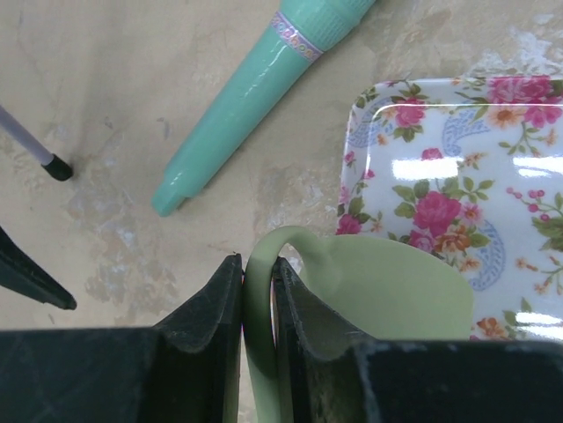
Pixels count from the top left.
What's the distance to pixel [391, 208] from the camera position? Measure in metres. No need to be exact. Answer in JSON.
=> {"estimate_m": 0.24}
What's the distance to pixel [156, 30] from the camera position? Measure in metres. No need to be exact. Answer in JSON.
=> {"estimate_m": 0.31}
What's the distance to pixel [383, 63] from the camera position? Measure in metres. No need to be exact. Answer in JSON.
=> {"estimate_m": 0.23}
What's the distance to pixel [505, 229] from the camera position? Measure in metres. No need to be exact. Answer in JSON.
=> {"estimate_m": 0.21}
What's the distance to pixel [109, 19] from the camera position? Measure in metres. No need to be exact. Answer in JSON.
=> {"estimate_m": 0.33}
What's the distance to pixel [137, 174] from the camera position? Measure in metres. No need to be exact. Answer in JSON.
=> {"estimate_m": 0.33}
